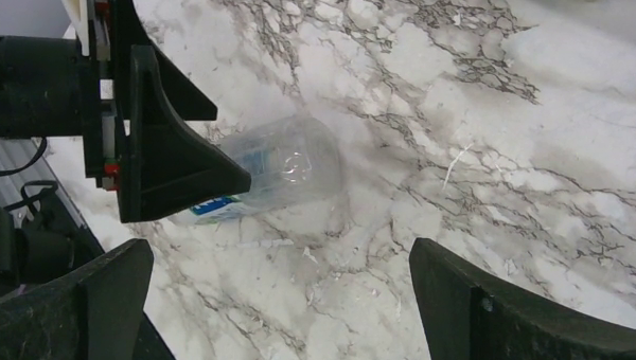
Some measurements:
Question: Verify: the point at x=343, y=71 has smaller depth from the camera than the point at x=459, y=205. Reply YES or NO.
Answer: NO

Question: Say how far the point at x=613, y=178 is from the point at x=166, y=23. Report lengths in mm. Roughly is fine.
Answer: ~462 millimetres

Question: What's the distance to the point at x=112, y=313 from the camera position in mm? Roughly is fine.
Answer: ~114 millimetres

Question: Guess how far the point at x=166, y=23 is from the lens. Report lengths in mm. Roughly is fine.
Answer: ~523 millimetres

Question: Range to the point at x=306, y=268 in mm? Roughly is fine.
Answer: ~392 millimetres

